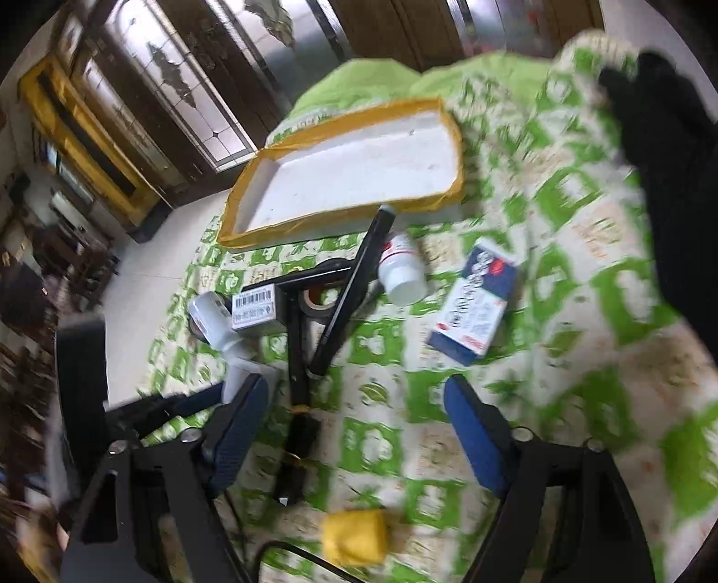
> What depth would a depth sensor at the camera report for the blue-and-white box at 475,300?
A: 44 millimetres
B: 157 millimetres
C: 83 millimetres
B: 157 millimetres
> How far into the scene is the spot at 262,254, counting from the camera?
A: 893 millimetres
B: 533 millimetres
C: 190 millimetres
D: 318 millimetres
D: 318 millimetres
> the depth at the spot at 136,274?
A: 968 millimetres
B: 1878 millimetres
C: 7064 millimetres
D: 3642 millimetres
B: 1878 millimetres
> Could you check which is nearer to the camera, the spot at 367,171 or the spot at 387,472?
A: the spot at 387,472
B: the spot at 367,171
A: the spot at 387,472
